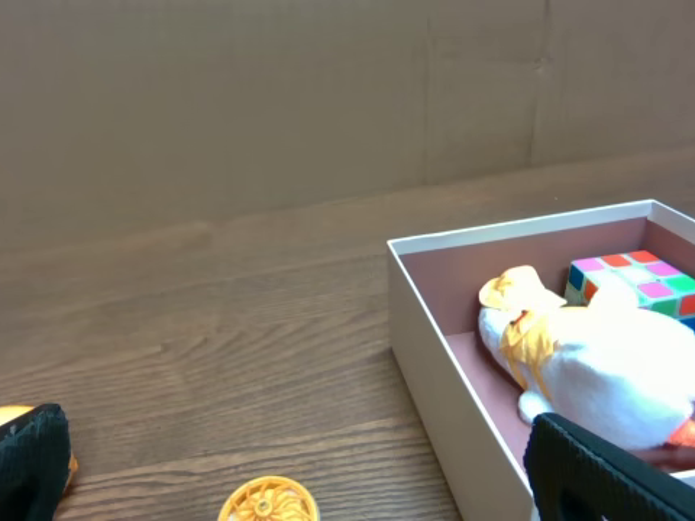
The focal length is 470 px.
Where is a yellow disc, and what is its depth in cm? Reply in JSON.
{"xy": [272, 498], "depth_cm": 23.9}
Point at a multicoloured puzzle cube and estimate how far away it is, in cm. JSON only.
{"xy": [671, 291], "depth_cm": 28.4}
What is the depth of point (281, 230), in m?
0.56
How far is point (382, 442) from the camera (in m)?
0.29
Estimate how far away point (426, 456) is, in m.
0.28
